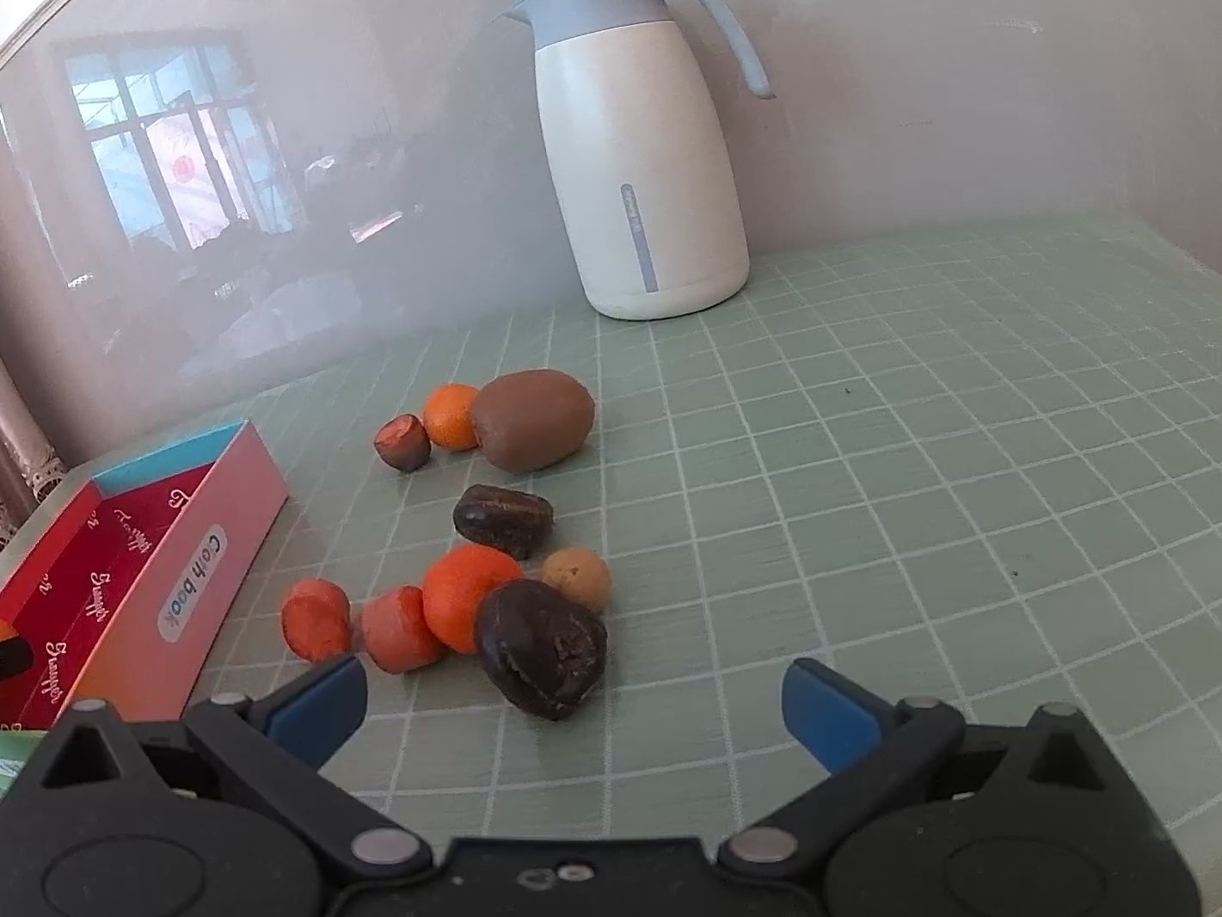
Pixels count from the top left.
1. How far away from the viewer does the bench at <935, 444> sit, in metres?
0.26 m
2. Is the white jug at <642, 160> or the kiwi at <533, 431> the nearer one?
the kiwi
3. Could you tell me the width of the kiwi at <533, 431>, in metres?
0.06 m
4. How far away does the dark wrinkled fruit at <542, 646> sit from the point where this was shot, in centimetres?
19 cm
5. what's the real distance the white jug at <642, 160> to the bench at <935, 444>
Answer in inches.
10 in
